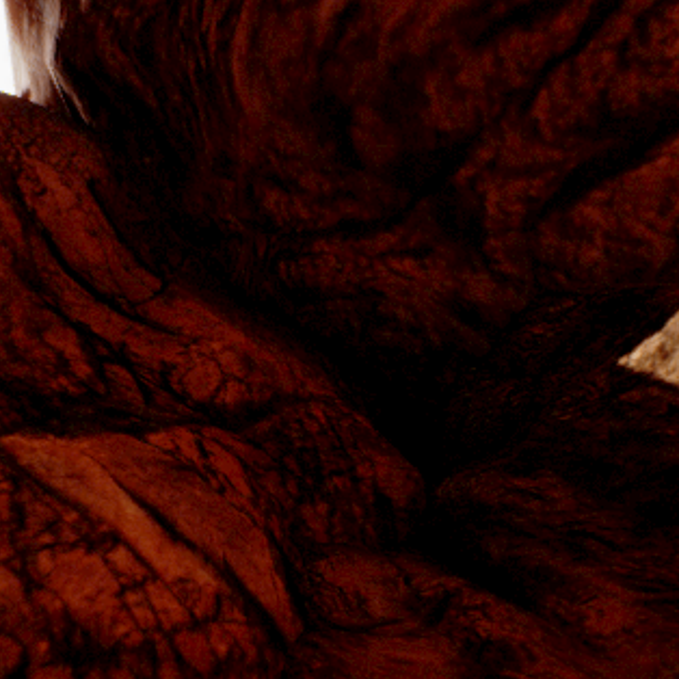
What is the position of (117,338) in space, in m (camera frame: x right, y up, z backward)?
(-2.59, 0.00, -7.83)

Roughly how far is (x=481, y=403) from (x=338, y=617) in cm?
424

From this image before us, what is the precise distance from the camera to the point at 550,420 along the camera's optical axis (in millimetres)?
8188

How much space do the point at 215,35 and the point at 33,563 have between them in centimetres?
807

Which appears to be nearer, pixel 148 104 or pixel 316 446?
pixel 316 446

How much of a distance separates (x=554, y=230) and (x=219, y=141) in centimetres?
496

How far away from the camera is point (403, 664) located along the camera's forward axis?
5.22m

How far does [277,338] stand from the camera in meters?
10.8

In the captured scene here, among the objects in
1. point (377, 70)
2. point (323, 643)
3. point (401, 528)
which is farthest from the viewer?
point (377, 70)

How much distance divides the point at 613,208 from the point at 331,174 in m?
3.51

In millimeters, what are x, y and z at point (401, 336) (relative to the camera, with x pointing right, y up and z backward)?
(924, -18, -11553)

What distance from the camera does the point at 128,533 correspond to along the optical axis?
5.12m

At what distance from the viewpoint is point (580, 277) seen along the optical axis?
9.31 metres

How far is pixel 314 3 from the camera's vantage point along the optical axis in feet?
30.7

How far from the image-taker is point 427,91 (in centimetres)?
899

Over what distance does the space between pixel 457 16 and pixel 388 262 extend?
307cm

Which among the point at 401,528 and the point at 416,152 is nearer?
the point at 401,528

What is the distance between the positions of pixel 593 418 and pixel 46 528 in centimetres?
557

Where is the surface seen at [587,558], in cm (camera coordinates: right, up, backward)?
(225, -206, -656)

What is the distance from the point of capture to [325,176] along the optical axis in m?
10.0

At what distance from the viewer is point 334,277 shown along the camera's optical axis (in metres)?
10.9

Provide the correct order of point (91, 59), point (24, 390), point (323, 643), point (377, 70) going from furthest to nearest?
point (91, 59) > point (377, 70) > point (24, 390) > point (323, 643)

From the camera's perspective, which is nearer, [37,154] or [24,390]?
[24,390]
